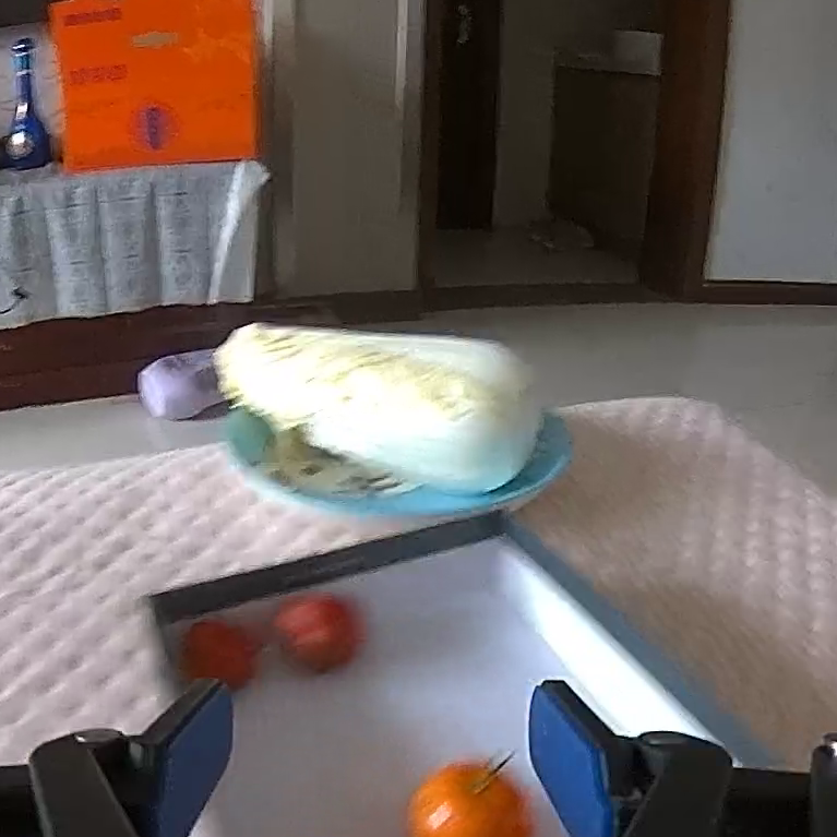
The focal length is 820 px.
Prompt: Does the red fruit near (320,629) measure wider than 0.02 m across?
Response: yes

Prompt: Which of the box near (156,71) or the red fruit near (320,629) is the shorter distance from the camera?
Response: the red fruit

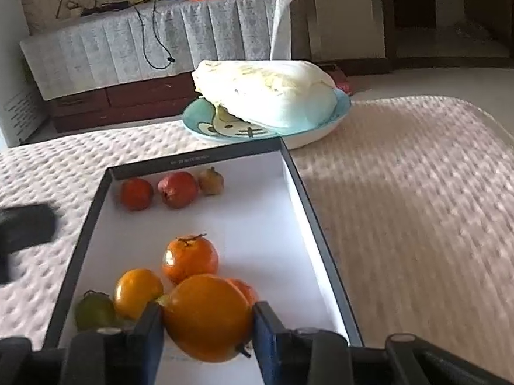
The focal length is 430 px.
Prompt: Does the small red fruit near (176,188) measure wider than 0.02 m across?
Response: yes

Prompt: Which of the pink quilted cover or the small red fruit near (176,188) is the shorter distance from the camera?
Response: the pink quilted cover

